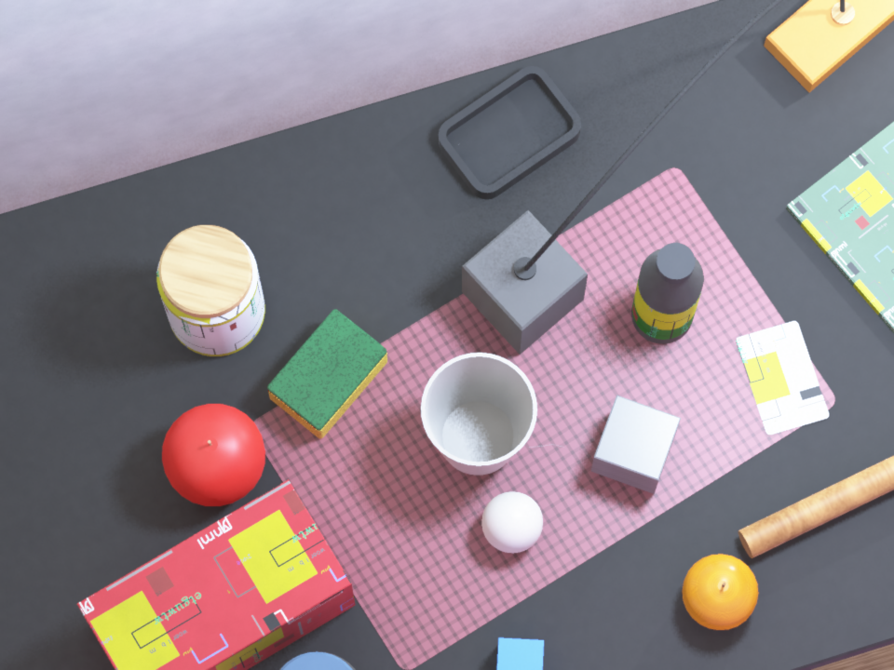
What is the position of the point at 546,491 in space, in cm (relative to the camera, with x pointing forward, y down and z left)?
(254.3, 12.8, -8.1)

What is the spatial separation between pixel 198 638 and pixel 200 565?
58 millimetres

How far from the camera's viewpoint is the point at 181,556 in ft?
7.972

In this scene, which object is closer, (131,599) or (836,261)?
(131,599)

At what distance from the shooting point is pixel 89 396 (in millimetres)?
2564

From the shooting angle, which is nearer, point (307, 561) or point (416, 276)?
point (307, 561)

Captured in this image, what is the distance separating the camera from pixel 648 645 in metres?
2.512

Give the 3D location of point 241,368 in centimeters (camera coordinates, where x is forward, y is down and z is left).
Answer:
(257.0, 2.8, 16.9)

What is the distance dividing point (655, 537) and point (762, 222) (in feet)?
0.929

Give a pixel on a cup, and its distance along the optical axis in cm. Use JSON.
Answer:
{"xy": [479, 411], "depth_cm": 255.6}

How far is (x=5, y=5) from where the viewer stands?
100.05 inches

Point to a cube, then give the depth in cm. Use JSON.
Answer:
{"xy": [635, 444], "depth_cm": 249.7}

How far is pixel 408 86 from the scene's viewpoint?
3.040 metres

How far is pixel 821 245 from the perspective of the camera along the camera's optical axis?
258.7 centimetres

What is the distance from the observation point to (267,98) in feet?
9.674

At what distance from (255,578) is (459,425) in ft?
0.769

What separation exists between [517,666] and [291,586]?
0.639 feet

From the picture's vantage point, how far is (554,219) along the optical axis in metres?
2.603
